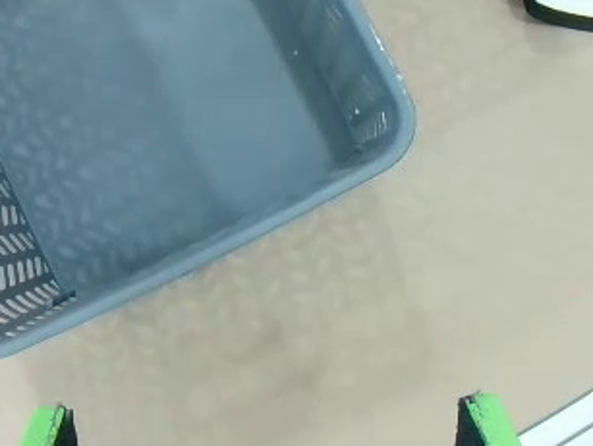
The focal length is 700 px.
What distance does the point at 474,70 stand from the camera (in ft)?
1.327

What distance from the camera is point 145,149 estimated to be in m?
0.402

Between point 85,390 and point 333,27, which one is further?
point 85,390

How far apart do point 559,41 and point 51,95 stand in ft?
1.033

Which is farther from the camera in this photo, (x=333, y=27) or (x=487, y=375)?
(x=487, y=375)

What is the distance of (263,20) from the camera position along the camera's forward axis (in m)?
0.400

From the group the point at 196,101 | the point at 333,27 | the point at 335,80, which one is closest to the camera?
the point at 333,27

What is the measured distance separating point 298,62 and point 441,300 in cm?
16.3

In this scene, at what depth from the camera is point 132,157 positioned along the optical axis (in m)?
0.402

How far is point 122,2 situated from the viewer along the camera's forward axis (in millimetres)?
400

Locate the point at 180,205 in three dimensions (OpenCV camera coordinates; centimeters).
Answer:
(-6.7, -1.0, 40.2)

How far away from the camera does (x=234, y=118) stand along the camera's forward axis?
401 millimetres

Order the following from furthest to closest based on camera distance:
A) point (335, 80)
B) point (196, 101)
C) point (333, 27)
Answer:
point (196, 101), point (335, 80), point (333, 27)

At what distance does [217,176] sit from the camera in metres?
0.401

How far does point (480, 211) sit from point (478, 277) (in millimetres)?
39

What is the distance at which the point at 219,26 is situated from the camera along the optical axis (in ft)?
1.313

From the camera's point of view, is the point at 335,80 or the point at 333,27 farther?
the point at 335,80

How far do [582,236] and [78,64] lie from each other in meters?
0.325

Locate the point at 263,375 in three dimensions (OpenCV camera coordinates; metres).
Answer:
(-0.019, 0.091, 0.408)

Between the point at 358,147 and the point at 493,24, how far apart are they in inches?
4.65

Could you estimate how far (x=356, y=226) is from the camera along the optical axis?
0.406 meters

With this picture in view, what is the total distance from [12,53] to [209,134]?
136 mm

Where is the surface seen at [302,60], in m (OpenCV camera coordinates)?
(0.004, -0.094, 0.397)
